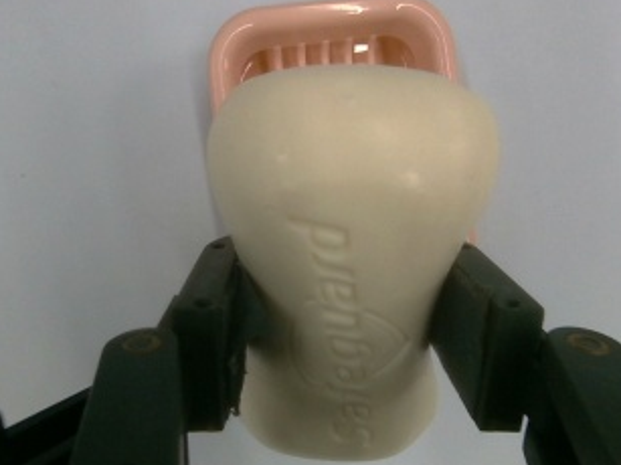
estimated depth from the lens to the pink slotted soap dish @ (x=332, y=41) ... 17 centimetres.
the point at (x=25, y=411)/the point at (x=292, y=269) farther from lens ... The point at (x=25, y=411).
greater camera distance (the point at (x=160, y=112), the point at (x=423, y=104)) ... The point at (x=160, y=112).
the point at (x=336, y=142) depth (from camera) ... 7 centimetres.
